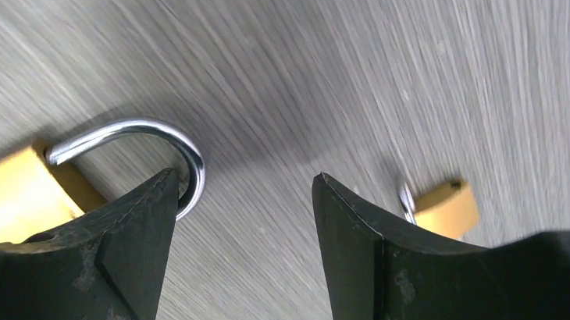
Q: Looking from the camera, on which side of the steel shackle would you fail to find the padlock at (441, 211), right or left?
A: left
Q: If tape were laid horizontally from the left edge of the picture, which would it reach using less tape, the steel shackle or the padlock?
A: the steel shackle
